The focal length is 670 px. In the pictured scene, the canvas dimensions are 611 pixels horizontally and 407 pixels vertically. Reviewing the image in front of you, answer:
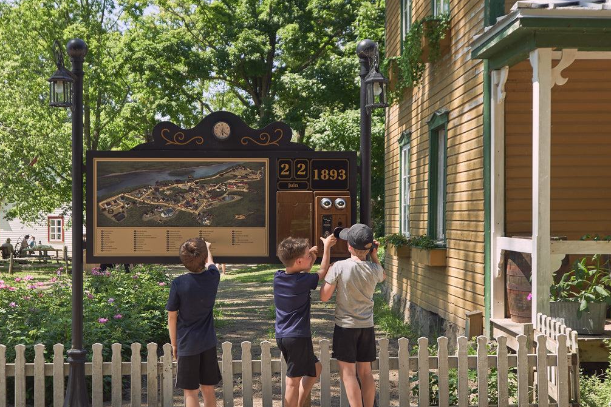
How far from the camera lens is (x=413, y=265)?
12.5m

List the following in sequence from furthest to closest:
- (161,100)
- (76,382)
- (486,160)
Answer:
(161,100) → (486,160) → (76,382)

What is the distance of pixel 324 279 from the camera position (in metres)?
4.92

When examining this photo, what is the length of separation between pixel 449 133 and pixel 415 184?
210 cm

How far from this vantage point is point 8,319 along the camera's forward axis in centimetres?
717

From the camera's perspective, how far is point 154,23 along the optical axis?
28.9 meters

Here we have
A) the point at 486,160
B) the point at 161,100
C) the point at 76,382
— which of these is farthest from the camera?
the point at 161,100

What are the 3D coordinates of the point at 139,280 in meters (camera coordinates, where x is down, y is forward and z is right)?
(1.28, 10.94, -2.75)

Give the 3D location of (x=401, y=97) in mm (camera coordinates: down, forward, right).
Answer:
(-2014, 13067, 1820)

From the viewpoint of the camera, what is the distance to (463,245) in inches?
362

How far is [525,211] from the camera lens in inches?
324

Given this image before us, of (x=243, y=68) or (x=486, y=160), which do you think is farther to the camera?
(x=243, y=68)

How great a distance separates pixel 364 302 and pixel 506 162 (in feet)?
13.5

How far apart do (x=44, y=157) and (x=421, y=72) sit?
19.6 metres

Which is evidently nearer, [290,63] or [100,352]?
[100,352]

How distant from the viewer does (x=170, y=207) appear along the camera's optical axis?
5.73 m

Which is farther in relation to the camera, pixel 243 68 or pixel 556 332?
pixel 243 68

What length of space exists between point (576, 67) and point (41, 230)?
40225mm

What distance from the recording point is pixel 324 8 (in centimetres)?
2783

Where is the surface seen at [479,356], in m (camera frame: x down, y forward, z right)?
(1.23, 5.41, 1.39)

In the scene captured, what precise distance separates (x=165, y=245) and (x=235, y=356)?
4.93 metres

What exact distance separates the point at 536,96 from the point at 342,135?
15.4m

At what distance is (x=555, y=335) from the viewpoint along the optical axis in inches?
228
